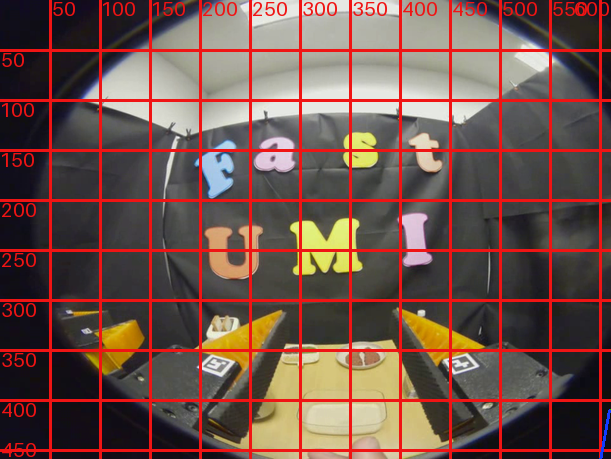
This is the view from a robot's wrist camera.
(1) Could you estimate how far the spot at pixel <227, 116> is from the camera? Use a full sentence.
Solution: The spot at pixel <227, 116> appears at a camera distance of 53.8 inches.
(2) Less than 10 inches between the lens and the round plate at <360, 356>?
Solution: No.
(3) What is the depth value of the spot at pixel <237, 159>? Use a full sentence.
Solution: The spot at pixel <237, 159> lies at roughly 41.3 inches from the camera.
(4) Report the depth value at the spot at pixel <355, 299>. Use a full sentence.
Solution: From where the picture was taken, the spot at pixel <355, 299> is about 36.7 inches away.
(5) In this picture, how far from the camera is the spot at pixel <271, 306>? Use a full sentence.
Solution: The distance from the camera to the spot at pixel <271, 306> is 38.2 inches.
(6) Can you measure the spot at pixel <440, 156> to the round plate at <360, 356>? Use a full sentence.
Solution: The 3D distance between the spot at pixel <440, 156> and the round plate at <360, 356> comes to 50.3 inches.
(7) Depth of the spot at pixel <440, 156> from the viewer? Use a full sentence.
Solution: The estimated depth of the spot at pixel <440, 156> from the camera is 37.4 inches.
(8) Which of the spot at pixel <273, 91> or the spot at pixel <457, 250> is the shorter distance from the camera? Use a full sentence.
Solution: Between the spot at pixel <457, 250> and the spot at pixel <273, 91>, the nearer to the camera turns out to be the spot at pixel <457, 250>.
